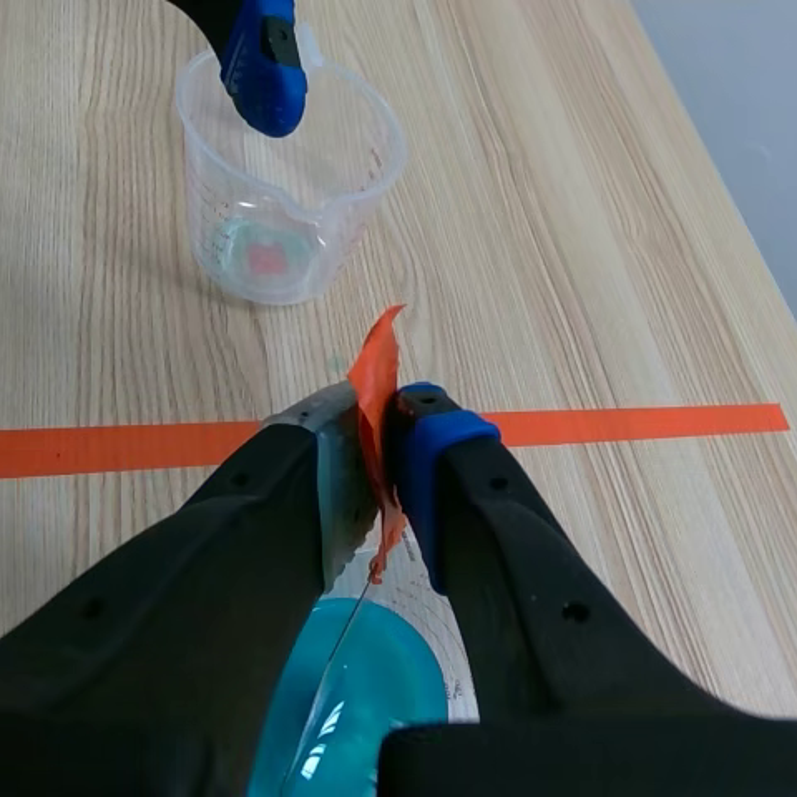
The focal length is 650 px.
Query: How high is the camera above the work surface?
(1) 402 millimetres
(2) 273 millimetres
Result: (2) 273 millimetres
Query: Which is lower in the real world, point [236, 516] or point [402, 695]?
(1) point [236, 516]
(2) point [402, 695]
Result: (2) point [402, 695]
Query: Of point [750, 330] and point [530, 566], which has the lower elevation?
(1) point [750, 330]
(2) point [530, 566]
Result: (1) point [750, 330]
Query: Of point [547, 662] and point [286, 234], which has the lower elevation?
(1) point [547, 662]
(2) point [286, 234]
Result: (2) point [286, 234]
